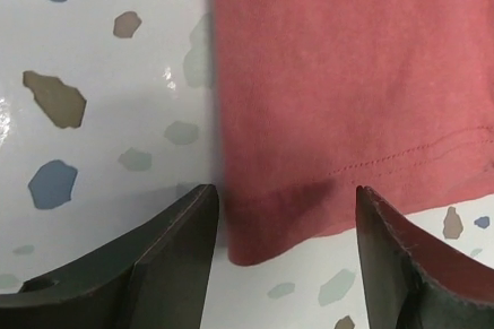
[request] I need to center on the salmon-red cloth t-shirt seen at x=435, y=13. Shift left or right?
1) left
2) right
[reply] 2
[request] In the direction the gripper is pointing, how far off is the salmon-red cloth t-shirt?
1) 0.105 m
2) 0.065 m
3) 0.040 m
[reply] 2
